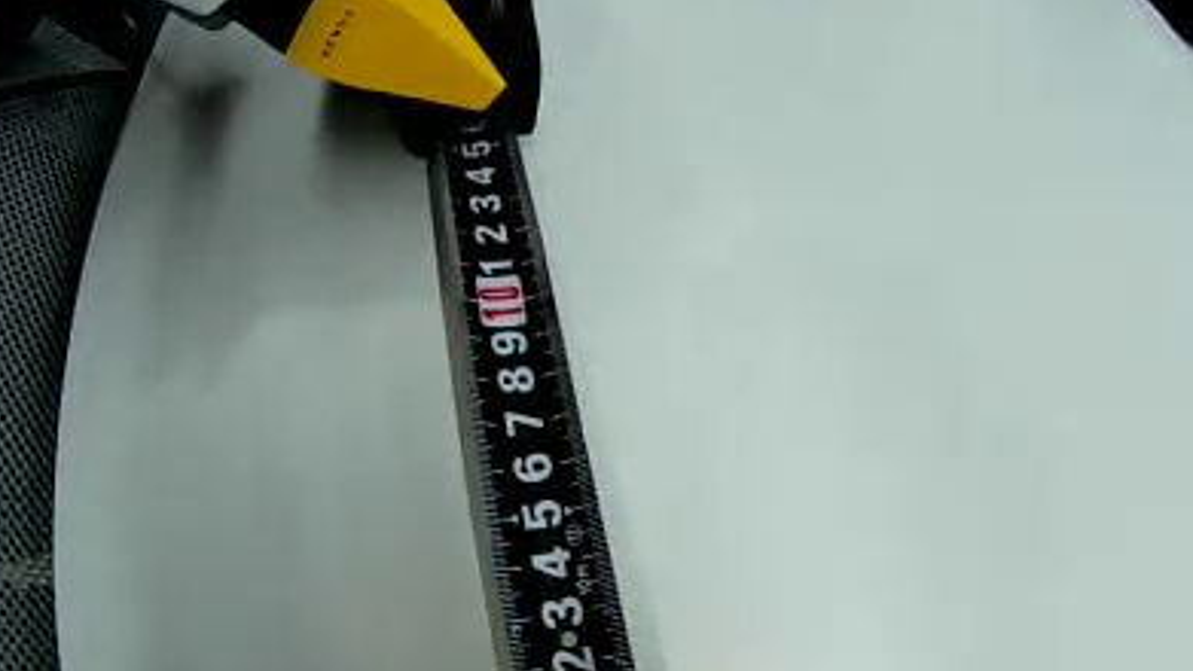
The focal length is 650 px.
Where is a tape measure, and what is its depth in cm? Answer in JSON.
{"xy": [550, 574], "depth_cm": 11.4}
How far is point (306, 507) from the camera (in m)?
0.142
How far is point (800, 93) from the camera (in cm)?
18.0
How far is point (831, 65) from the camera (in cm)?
18.5
